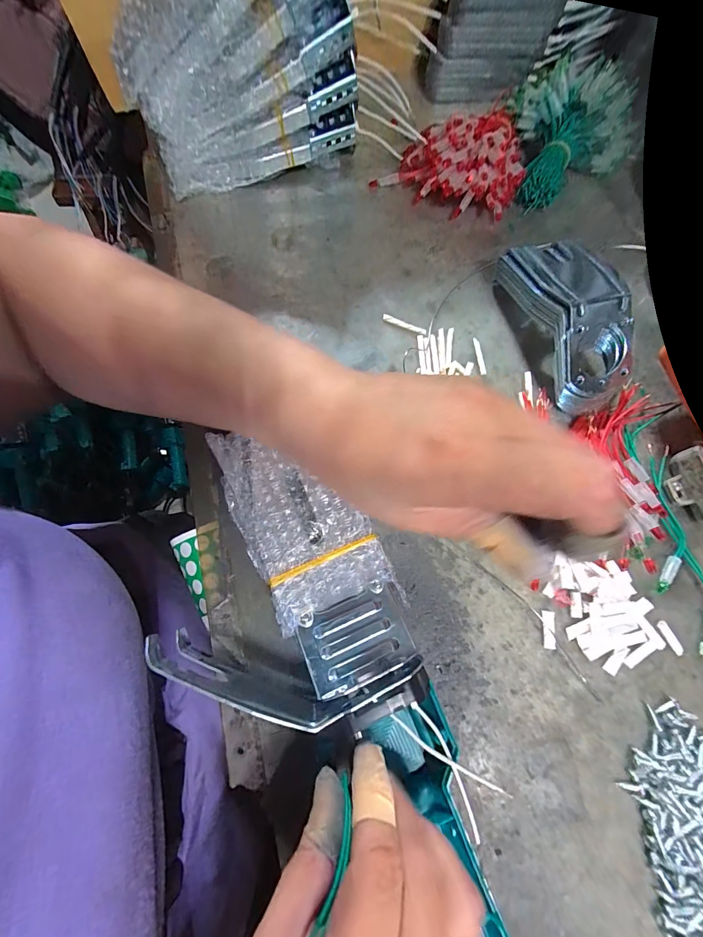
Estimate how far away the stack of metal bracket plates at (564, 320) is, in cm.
27.2
